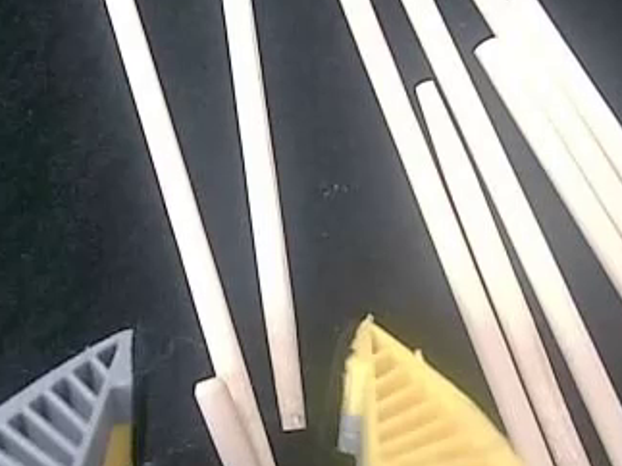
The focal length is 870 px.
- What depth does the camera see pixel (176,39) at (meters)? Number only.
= 0.178
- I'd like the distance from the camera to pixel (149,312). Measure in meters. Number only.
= 0.165
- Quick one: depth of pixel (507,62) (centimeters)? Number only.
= 17.9
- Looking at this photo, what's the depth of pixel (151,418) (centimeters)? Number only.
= 16.0
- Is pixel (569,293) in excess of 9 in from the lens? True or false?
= false
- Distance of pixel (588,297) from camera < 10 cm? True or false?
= false
